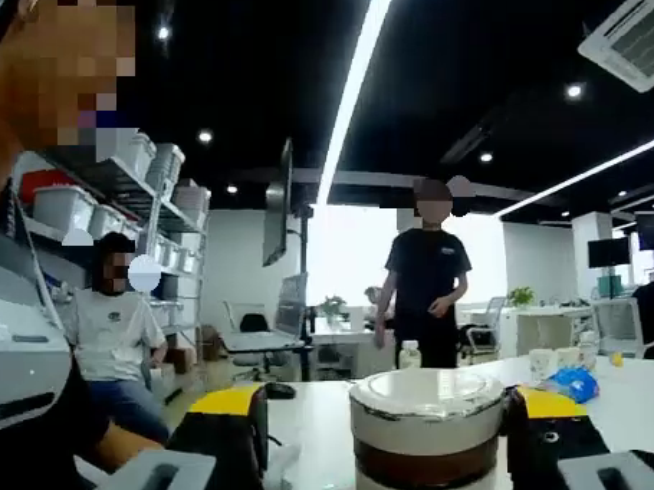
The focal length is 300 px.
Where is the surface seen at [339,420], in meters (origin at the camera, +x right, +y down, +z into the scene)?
(0.013, 0.374, 0.571)

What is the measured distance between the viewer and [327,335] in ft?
7.431

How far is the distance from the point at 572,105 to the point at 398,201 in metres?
3.199

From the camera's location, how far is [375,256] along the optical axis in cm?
480.8

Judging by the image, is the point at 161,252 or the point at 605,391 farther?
the point at 161,252

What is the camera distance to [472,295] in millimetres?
4737

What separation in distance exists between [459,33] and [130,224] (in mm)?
2863

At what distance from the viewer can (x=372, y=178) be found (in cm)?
436.1

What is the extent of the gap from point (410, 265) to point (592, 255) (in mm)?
2965

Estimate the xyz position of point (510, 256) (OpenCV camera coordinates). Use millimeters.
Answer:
(3372, 198, 4853)

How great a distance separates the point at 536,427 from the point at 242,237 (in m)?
4.993

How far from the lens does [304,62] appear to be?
2.331m

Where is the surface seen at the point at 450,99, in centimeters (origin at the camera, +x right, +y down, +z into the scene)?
(119.9, -151.2, 265.7)

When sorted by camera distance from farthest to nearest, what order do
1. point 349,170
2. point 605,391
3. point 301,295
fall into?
point 349,170
point 301,295
point 605,391

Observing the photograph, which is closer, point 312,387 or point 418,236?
point 312,387

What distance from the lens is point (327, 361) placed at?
337.2 cm

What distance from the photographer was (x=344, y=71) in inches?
95.50

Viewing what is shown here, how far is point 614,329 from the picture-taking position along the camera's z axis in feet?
4.459

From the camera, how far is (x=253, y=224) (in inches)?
193.60

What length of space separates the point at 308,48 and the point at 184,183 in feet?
7.902

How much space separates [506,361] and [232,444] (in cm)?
117.1

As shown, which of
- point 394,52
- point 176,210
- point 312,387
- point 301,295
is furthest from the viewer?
point 176,210

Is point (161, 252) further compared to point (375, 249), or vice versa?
point (375, 249)
